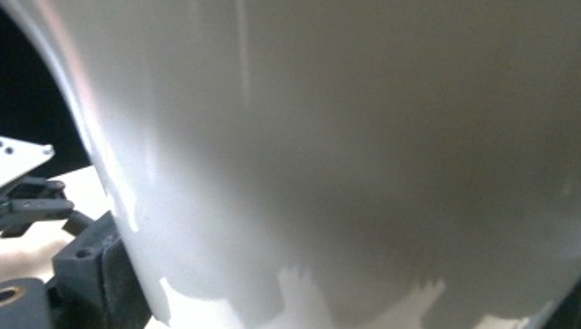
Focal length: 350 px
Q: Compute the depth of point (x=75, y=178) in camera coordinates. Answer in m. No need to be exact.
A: 0.41 m
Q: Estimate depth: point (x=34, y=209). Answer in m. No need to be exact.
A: 0.28 m
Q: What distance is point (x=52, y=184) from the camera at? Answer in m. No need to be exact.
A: 0.31 m
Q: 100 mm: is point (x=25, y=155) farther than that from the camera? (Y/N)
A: Y
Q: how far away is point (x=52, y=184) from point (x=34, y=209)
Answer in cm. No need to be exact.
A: 3 cm
